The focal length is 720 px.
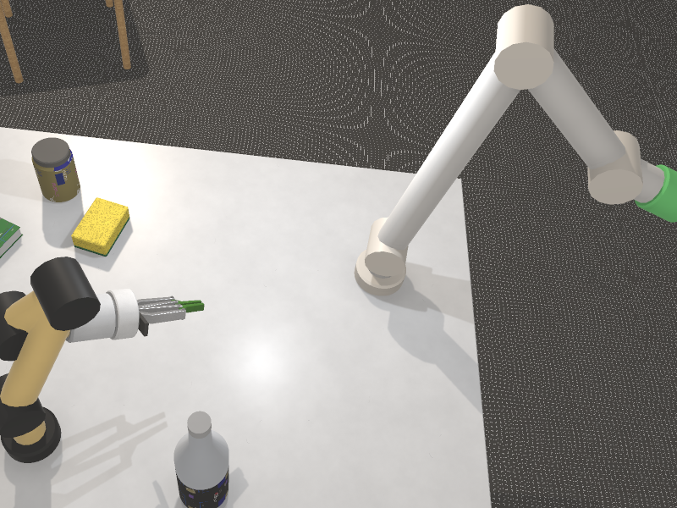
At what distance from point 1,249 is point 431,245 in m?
0.844

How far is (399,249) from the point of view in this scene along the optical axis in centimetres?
132.4

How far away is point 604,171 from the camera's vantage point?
1.059 meters

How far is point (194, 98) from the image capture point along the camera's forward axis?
8.675 feet

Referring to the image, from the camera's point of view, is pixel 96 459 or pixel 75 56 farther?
pixel 75 56

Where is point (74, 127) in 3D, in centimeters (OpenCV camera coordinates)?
(-91.4, -43.7, 248.7)

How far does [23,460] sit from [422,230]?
86.9 centimetres

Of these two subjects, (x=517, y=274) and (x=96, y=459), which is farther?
(x=517, y=274)

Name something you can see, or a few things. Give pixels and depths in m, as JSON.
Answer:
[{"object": "bottle", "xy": [202, 465], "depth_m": 0.967}, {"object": "sponge", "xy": [101, 227], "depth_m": 1.386}, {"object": "jar", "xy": [55, 169], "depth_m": 1.373}]

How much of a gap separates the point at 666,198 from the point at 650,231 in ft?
5.186

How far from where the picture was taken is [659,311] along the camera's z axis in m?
2.351

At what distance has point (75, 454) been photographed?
116.6 cm

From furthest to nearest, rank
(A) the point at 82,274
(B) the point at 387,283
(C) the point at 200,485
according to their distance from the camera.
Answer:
(B) the point at 387,283, (C) the point at 200,485, (A) the point at 82,274

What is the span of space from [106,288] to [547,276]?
1.523m

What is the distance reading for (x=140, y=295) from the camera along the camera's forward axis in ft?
4.434

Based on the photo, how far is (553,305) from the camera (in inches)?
90.94

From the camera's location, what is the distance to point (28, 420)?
1.050 metres

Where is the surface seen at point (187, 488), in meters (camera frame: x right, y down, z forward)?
(-0.214, 0.333, 1.021)
